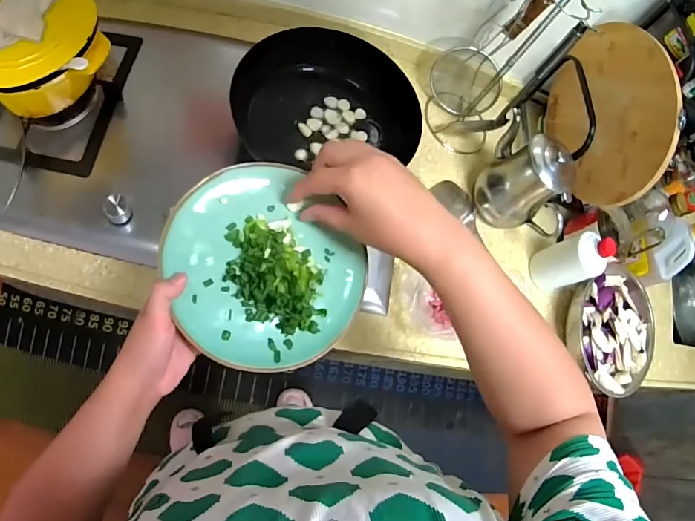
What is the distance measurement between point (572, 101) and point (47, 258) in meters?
0.936

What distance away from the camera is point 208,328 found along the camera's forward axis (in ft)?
1.333

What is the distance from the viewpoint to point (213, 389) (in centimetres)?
138.4

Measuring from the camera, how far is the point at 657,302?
93.7 cm

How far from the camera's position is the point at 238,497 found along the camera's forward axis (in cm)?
28.6

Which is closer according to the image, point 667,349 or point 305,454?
point 305,454

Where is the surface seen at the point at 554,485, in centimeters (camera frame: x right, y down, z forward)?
(16.4, 16.8, 29.4)

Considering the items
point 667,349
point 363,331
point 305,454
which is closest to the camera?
point 305,454

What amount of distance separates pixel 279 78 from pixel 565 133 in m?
0.538

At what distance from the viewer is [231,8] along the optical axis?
74.8 cm

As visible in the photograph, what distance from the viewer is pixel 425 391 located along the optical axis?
157.4 cm

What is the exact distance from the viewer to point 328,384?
1.474m

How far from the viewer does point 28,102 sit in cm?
52.2

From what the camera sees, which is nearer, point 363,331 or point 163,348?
point 163,348

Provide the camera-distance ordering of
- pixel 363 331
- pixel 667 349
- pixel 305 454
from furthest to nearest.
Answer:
pixel 667 349 → pixel 363 331 → pixel 305 454

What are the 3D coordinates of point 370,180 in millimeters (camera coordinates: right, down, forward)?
(20, -65, 375)

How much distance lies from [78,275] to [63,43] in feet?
1.088

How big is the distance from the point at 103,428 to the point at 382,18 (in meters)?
0.933

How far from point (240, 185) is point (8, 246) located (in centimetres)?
43.5

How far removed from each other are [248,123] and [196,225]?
11.50 inches

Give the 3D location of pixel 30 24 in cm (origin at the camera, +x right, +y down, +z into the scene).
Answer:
(-39.3, -30.8, 42.5)

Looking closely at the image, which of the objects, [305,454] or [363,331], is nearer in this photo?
[305,454]

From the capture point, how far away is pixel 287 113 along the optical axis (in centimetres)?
67.1
